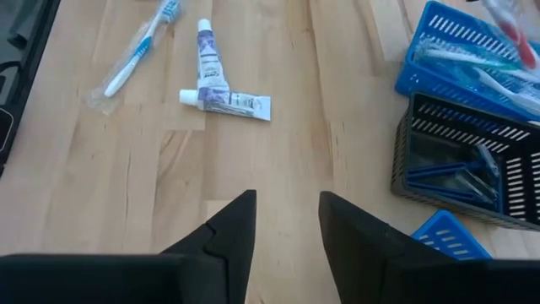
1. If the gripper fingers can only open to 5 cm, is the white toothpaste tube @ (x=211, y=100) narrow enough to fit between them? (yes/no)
Yes.
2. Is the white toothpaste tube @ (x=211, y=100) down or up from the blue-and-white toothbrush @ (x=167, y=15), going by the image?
Down.
